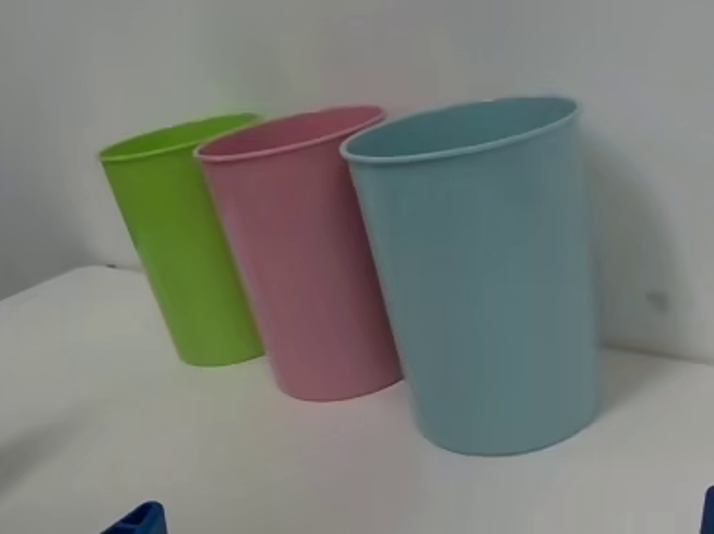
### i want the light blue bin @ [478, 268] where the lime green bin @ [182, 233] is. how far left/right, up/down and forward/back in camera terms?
left 263 millimeters, up 46 millimeters, forward 230 millimeters

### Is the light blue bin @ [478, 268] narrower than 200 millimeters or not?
yes

